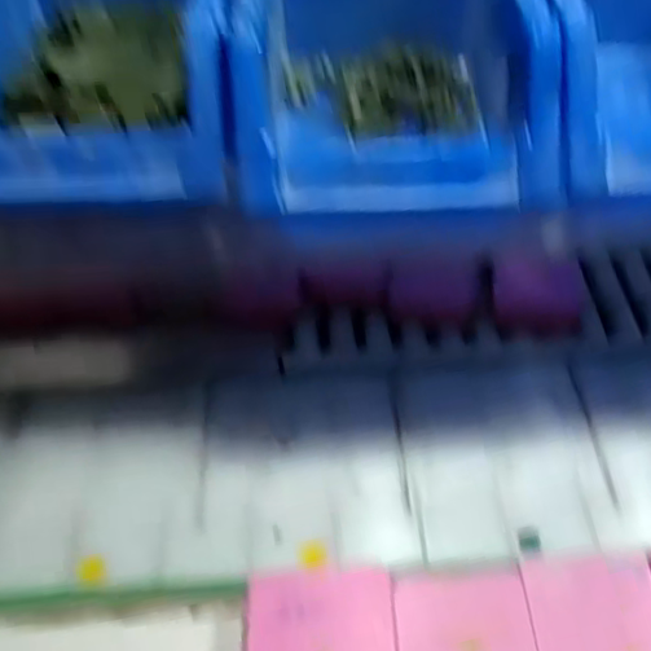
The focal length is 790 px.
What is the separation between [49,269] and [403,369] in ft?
0.663

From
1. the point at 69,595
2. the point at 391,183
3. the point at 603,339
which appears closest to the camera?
the point at 391,183

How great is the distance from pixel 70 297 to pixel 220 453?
0.460 ft

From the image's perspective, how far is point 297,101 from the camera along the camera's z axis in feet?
1.324

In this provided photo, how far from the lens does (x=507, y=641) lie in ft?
0.982

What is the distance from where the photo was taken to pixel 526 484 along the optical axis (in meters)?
0.363

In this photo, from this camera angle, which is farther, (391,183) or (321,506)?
(321,506)

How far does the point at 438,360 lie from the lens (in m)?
0.433

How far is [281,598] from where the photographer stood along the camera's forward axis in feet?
1.027

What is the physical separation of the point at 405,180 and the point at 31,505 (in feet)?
0.735

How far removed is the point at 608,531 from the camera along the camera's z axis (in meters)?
0.343

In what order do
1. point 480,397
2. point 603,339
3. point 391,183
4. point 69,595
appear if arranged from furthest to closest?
1. point 603,339
2. point 480,397
3. point 69,595
4. point 391,183

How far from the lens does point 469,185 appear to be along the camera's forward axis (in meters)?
0.306

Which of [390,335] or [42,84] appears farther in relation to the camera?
[390,335]

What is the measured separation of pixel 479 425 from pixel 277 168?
16.8 centimetres

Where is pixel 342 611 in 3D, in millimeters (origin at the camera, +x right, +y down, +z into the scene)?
(7, 114, 311)

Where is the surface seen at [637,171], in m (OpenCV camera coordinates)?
(0.123, -0.061, 0.309)

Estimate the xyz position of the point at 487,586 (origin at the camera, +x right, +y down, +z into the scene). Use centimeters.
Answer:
(6.6, 10.7, 31.6)

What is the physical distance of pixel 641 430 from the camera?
14.95 inches

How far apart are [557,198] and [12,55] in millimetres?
263

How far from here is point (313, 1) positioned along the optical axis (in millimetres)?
415

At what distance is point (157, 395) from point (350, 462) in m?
0.109
